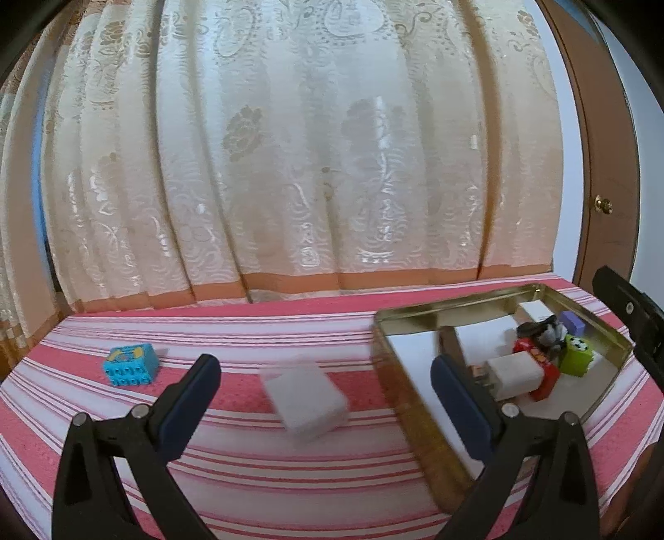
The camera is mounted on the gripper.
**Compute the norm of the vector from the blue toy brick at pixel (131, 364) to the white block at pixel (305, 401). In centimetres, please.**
roughly 19.8 centimetres

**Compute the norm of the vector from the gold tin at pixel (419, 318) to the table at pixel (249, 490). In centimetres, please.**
roughly 23.8 centimetres

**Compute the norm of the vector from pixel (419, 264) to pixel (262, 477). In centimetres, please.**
roughly 37.7 centimetres

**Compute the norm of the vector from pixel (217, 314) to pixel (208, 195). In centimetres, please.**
roughly 18.1 centimetres

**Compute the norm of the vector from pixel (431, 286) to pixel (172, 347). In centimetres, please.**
roughly 41.9 centimetres

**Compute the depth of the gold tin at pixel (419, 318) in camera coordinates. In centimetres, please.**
roughly 26.9 centimetres

